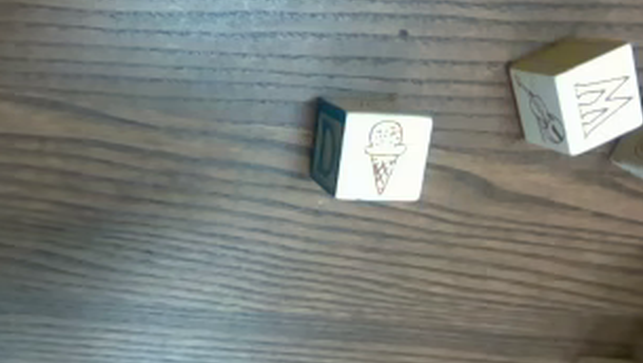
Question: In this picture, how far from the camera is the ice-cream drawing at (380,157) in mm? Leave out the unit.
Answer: 231

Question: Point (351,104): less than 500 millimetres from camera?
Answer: Yes

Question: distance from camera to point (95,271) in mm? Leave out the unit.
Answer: 241

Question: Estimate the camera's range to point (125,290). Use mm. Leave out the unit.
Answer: 246

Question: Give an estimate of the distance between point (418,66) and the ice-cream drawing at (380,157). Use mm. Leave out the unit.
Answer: 47

